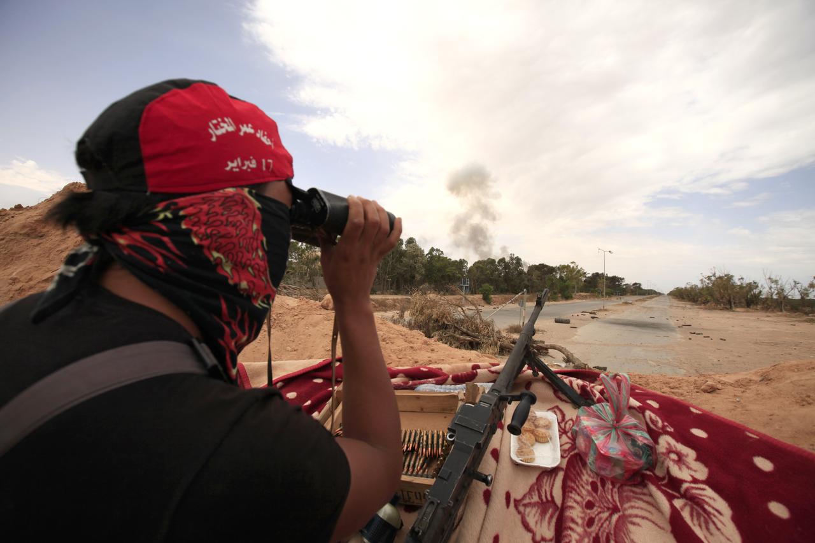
1. Ignore everything else; how wide is the plastic wrapped bundle near (614, 435)? A rough figure will do. Tell me briefly.
16 cm, roughly.
2. Ignore everything else; how wide is the white paper plate near (541, 449)? A rough figure will do. Tell me briefly.
14 cm, roughly.
3. Looking at this picture, how long is the binoculars near (319, 214)? A rough figure will do. Tell me briefly.
15 cm, roughly.
4. Guess how far the machine gun near (479, 435) is from the lens. A rough figure will do. Tell me briefly.
86 cm, roughly.
5. From end to end, how long is the plastic wrapped bundle near (614, 435)? A rough figure will do. Answer in a sentence.
I'd put the plastic wrapped bundle near (614, 435) at 26 cm.
6. As seen in the photo, which lies farther from the camera: the binoculars near (319, 214) or the plastic wrapped bundle near (614, 435)? Tell me briefly.
The plastic wrapped bundle.
